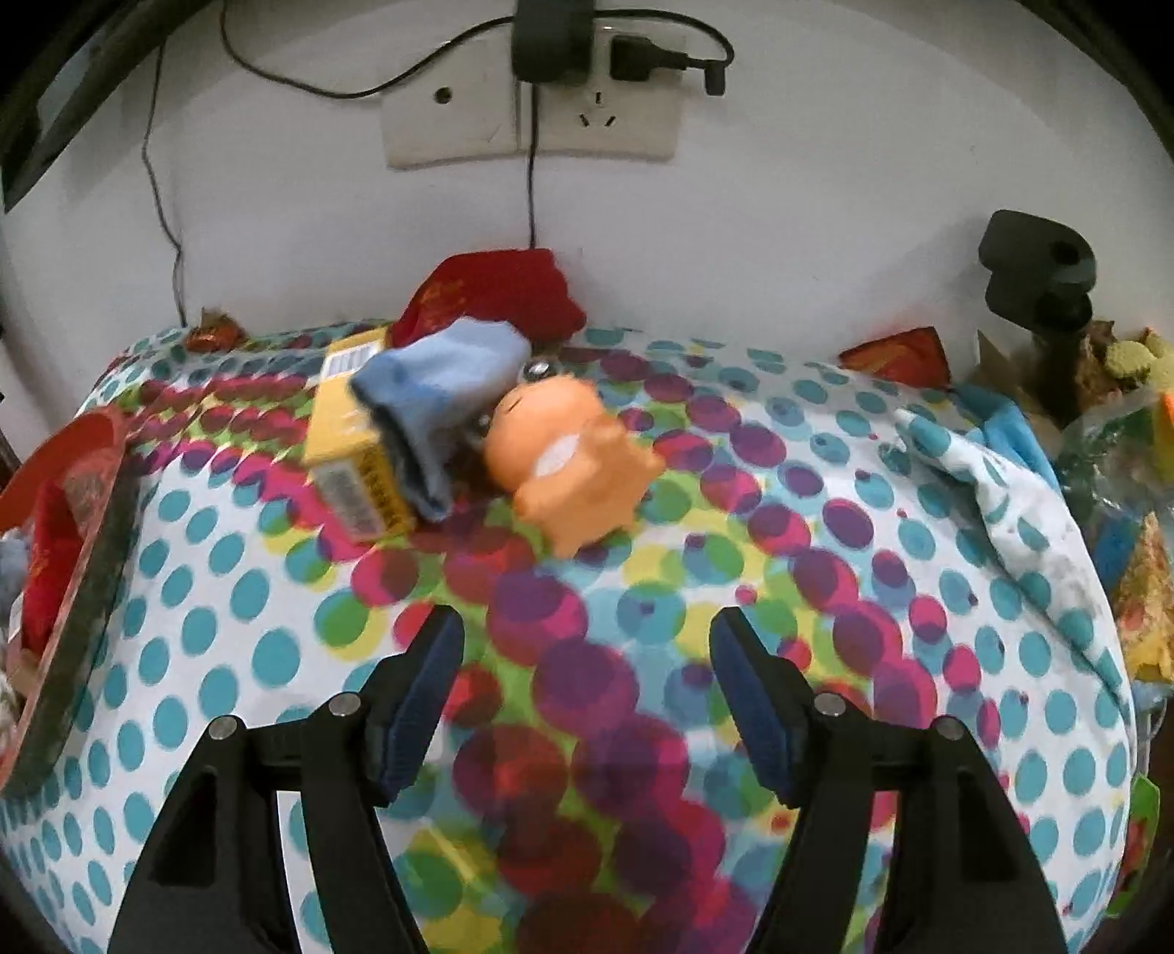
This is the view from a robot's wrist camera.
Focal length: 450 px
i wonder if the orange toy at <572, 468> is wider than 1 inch Yes
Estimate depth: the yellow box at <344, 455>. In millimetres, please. It's 137 millimetres away.
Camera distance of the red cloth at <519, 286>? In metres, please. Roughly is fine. 0.22 metres, roughly.
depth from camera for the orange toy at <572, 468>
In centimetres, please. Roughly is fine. I'd estimate 14 centimetres.
